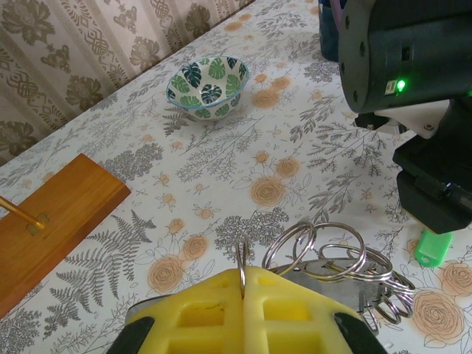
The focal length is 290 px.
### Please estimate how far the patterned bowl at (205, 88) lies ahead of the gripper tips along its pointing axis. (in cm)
41.3 cm

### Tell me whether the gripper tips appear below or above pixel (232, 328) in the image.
above

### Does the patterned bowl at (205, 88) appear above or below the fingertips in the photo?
above

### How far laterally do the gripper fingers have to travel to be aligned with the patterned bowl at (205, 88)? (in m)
left: 0.057 m

